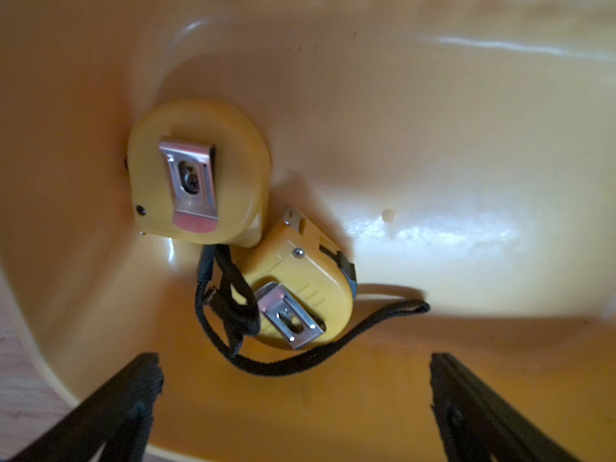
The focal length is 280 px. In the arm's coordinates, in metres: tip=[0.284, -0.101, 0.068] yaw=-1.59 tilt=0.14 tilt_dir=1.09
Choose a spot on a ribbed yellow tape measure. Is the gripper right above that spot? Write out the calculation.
Ribbed yellow tape measure: at (297, 286)
Spot straight below the gripper: (295, 309)
Error right in the picture ≈ 0.000 m
Error up in the picture ≈ 0.010 m
Picture right, in the arm's axes = (cos(yaw), sin(yaw)) = (cos(-1.59), sin(-1.59)) = (-0.019, -1.000)
Picture up, in the arm's axes = (-sin(yaw), cos(yaw)) = (1.000, -0.019)
Move = error right × picture right + error up × picture up = 0.000 × (-0.019, -1.000) + 0.010 × (1.000, -0.019) = (0.010, 0.000) m
Target = tip + move = (0.284, -0.101) + (0.010, 0.000) = (0.294, -0.101) m
Length of the move = √(0.010² + 0.000²) = 0.010 m
Lined up (within 0.02 m)? 0.010 < 0.02, so yes
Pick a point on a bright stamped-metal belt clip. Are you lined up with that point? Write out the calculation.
Bright stamped-metal belt clip: at (190, 179)
Spot straight below the gripper: (295, 309)
Error right in the picture ≈ -0.041 m
Error up in the picture ≈ 0.053 m
Picture right, in the arm's axes = (cos(yaw), sin(yaw)) = (cos(-1.59), sin(-1.59)) = (-0.019, -1.000)
Picture up, in the arm's axes = (-sin(yaw), cos(yaw)) = (1.000, -0.019)
Move = error right × picture right + error up × picture up = -0.041 × (-0.019, -1.000) + 0.053 × (1.000, -0.019) = (0.054, 0.040) m
Target = tip + move = (0.284, -0.101) + (0.054, 0.040) = (0.338, -0.061) m
Length of the move = √(0.054² + 0.040²) = 0.067 m
Lined up (within 0.02 m)? 0.067 ≥ 0.02, so no
